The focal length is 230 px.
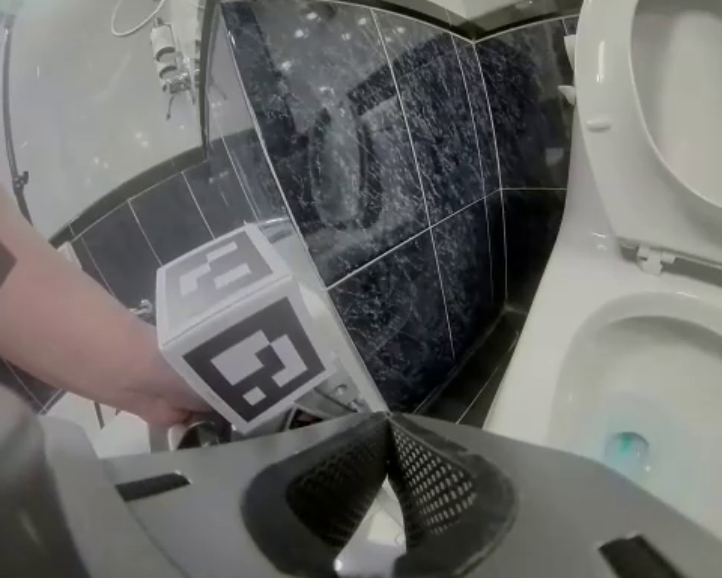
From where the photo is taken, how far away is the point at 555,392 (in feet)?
0.400

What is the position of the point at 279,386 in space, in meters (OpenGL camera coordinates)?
(-0.043, -0.049, -0.110)

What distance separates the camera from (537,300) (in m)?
0.205

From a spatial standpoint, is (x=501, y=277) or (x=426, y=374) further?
(x=501, y=277)

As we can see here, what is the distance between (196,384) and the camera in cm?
8.5

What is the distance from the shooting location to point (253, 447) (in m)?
0.066

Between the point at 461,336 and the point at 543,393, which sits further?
the point at 461,336

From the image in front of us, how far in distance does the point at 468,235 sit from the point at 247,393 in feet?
1.718

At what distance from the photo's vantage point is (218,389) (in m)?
0.092

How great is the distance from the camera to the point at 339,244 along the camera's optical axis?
0.311 metres

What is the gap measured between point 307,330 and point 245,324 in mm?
30

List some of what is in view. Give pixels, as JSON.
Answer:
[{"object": "bowl", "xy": [629, 450]}]

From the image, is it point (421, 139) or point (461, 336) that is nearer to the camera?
point (421, 139)

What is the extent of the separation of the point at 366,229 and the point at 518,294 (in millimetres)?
635

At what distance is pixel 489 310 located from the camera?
644mm

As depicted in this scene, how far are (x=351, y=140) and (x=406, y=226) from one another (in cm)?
16.2

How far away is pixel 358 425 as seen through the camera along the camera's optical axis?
89mm

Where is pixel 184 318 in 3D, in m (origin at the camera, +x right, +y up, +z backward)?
(-0.075, -0.012, -0.085)
